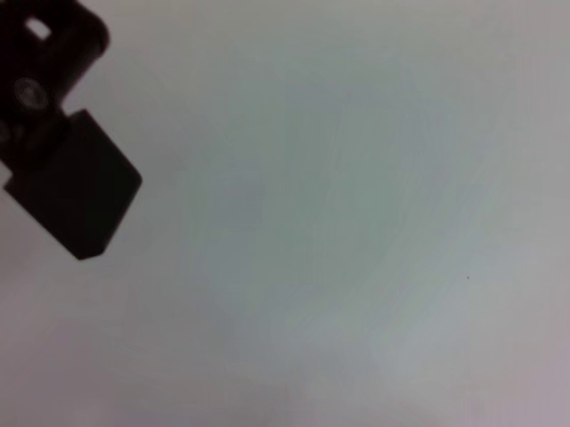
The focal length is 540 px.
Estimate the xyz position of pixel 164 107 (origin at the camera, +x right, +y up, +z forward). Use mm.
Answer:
(-42, 41, 201)

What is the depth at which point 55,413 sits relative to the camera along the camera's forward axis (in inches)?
7.61

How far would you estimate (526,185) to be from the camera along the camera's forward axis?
0.639 ft

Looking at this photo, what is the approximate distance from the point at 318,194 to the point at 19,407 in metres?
0.131

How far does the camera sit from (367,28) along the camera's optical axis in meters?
0.201

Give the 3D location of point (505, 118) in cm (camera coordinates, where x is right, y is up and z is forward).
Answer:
(8.1, 3.6, 19.7)

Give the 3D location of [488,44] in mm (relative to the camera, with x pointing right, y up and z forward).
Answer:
(76, 63, 199)

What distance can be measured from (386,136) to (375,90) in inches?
0.69

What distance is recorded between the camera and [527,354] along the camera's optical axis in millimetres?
190

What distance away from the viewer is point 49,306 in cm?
19.6

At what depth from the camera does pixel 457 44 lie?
0.200 m

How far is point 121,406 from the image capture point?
19.3 centimetres

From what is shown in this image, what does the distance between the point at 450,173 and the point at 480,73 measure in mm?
39

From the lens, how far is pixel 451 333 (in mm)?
192

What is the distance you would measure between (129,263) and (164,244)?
0.047ft

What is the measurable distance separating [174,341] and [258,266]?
0.040 meters

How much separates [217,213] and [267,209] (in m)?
0.018

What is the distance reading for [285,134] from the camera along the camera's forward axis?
0.199 meters
